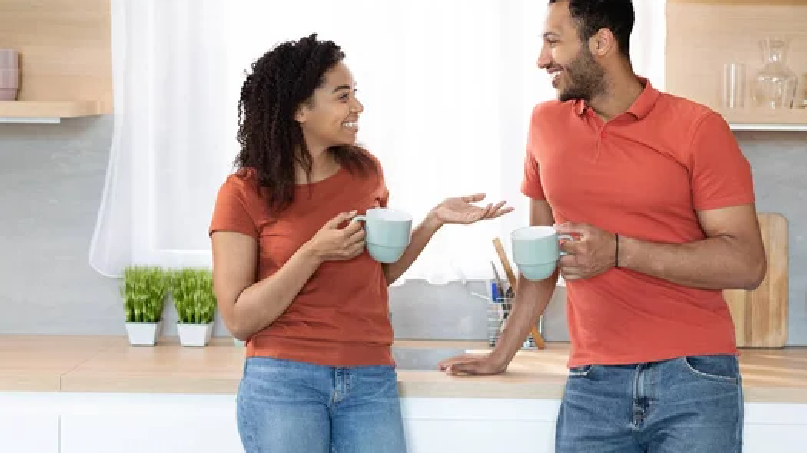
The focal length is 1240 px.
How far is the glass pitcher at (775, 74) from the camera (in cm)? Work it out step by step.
Edge pixels: (777, 39), (773, 109)
Actual span ≈ 15.9 cm
Apparent span = √((777 − 773)² + (109 − 39)²) = 70 px
Depth = focal length × actual span ÷ apparent span = 1240 × 15.9 ÷ 70 = 281.7 cm
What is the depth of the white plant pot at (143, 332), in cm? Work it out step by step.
Edge pixels: (124, 326), (161, 326)
Actual span ≈ 8.7 cm
Apparent span = 161 − 124 = 37 px
Depth = focal length × actual span ÷ apparent span = 1240 × 8.7 ÷ 37 = 291.6 cm
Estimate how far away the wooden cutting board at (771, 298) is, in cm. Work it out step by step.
Edge pixels: (758, 212), (758, 347)
Actual span ≈ 31.9 cm
Apparent span = 347 − 212 = 135 px
Depth = focal length × actual span ÷ apparent span = 1240 × 31.9 ÷ 135 = 293.0 cm
